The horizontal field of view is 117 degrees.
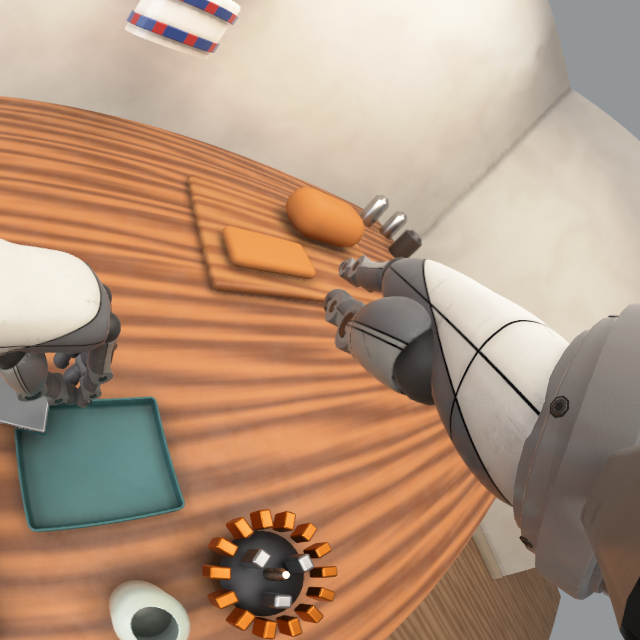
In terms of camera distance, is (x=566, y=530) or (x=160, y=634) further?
(x=160, y=634)

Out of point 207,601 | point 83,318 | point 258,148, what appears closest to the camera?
point 83,318

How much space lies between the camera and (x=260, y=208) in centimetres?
81.1

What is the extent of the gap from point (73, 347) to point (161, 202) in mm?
590

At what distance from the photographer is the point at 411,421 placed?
2.217 ft

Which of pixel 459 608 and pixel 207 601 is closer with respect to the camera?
pixel 207 601

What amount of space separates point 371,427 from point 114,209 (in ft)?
2.17

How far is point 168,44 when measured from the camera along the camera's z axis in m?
0.43

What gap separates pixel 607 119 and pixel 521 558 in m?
3.19

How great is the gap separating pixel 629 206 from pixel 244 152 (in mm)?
2264

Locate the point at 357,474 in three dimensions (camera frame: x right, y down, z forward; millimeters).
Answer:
(63, 261, 487)

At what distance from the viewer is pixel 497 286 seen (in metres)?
1.89

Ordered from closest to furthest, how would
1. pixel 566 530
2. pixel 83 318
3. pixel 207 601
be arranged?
pixel 566 530 → pixel 83 318 → pixel 207 601

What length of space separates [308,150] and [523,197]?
1.51 metres

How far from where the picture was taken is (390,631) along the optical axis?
30.3 cm

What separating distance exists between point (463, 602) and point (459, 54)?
3.19 m

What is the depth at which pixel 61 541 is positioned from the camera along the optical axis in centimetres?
18.1

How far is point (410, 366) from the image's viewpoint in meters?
0.08

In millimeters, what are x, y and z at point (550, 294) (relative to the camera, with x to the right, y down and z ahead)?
(1465, -162, 1625)

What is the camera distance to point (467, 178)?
1913mm

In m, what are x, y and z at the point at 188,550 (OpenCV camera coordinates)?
(-0.147, 0.257, 0.264)

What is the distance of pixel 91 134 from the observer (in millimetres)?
574

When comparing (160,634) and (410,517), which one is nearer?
(160,634)
